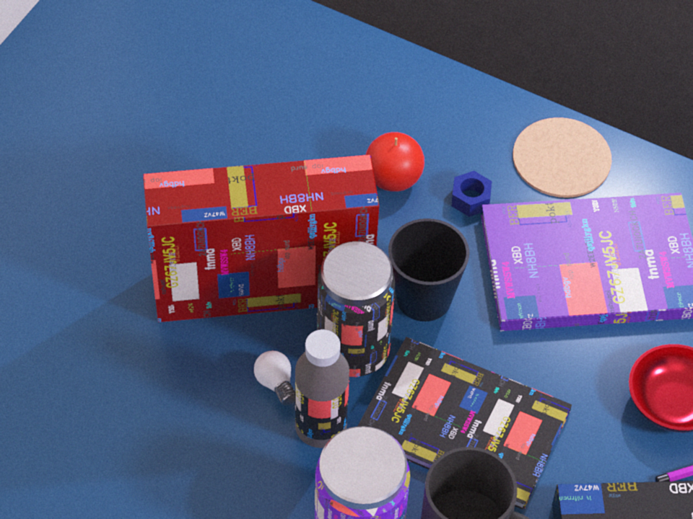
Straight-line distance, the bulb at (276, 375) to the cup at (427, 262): 0.2 m.
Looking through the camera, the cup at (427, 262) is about 1.8 m away.
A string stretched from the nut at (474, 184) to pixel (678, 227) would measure 0.2 m.
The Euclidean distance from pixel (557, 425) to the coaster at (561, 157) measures 0.3 m.
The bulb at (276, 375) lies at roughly 1.7 m from the camera.
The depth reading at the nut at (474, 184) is 1.9 m.
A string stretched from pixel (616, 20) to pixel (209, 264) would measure 0.7 m.
